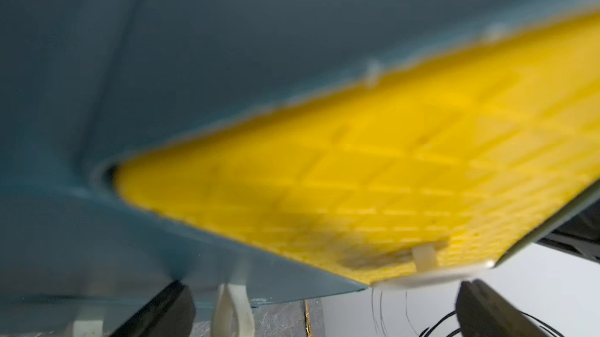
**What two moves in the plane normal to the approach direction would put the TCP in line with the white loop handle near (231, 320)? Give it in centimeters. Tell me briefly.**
Shift 3.4 centimeters to the left and 1.6 centimeters down.

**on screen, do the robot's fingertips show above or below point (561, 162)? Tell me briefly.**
In the photo, the robot's fingertips are below point (561, 162).

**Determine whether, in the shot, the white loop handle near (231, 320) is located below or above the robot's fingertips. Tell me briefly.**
The white loop handle near (231, 320) appears below the robot's fingertips in the shot.

